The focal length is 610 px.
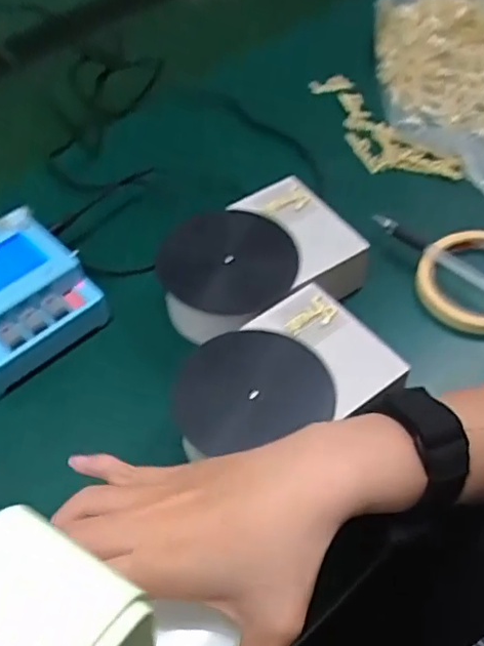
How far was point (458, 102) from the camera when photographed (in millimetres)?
608

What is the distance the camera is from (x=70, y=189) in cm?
55.1

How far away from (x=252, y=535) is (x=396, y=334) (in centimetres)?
25.0

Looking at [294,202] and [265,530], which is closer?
[265,530]

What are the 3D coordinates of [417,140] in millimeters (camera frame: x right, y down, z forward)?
(157, -159, 575)

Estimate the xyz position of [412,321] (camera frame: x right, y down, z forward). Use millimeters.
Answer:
(129, 1, 465)

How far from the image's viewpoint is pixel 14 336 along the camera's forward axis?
1.360 feet

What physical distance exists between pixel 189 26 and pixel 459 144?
553mm

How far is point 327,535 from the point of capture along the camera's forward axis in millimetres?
255

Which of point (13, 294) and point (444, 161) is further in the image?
point (444, 161)

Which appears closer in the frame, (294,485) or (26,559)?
(26,559)

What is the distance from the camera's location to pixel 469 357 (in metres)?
0.45

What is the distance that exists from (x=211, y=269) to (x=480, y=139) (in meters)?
0.29

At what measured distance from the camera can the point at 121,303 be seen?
465 millimetres

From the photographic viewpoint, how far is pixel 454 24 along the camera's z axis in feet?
2.18

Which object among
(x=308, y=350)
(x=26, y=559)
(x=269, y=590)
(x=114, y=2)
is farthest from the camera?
(x=114, y=2)

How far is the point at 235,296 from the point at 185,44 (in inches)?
28.28

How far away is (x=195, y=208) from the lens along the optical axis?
1.755ft

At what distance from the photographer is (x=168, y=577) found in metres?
0.25

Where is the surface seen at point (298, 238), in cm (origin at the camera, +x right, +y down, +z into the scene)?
(4.1, -5.9, 45.7)

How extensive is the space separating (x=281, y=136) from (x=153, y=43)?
530mm

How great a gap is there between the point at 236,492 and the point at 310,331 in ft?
0.51

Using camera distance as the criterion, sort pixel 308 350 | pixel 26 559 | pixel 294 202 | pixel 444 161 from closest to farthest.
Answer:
pixel 26 559, pixel 308 350, pixel 294 202, pixel 444 161
